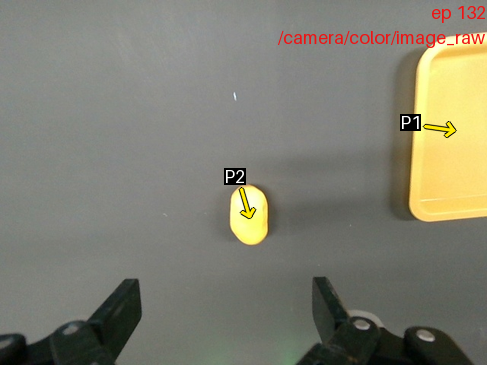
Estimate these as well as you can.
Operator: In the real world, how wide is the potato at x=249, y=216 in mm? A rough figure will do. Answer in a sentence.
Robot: A gripper closing on the potato at x=249, y=216 needs an opening of about 58 mm.
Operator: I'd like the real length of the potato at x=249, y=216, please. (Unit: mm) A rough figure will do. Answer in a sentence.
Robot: The longest measurement of the potato at x=249, y=216 is around 92 mm.
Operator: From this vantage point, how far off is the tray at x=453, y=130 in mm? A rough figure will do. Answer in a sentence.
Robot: The range from the camera to the tray at x=453, y=130 is 438 mm.
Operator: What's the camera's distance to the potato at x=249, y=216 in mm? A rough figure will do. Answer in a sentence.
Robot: The camera sees the potato at x=249, y=216 at a depth of 428 mm.
